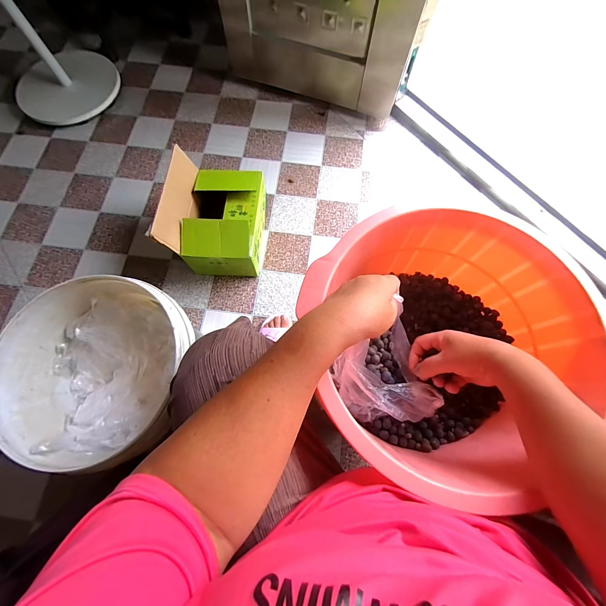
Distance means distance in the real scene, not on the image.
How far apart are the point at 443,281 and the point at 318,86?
1.010 m

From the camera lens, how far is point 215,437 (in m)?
0.242

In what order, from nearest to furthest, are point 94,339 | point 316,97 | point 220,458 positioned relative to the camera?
point 220,458, point 94,339, point 316,97

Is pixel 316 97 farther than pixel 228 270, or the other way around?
pixel 316 97

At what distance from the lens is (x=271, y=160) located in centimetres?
99.5

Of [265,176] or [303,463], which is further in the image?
[265,176]

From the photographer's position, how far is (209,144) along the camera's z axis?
1.019 metres

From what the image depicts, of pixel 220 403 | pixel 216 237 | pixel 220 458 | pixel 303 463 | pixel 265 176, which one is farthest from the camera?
pixel 265 176

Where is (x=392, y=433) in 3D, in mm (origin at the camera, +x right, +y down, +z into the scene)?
(136, 199, 437)

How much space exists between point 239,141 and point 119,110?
18.29 inches

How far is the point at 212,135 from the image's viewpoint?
3.387 ft

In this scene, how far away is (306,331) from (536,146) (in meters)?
1.330

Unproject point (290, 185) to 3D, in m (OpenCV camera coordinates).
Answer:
(-0.044, -0.394, 0.966)

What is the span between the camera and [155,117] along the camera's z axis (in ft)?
3.426

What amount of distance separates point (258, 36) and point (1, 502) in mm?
1461

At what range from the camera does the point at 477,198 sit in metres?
0.931

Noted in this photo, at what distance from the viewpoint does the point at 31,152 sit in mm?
990

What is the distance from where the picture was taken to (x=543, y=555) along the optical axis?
27.2 centimetres

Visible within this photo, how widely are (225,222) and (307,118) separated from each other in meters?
0.593

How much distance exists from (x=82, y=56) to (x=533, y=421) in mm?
1649

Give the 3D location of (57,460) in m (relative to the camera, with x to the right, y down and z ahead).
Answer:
(-0.366, 0.235, 0.429)

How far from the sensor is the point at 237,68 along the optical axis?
3.462 feet

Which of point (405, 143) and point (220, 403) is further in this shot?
point (405, 143)
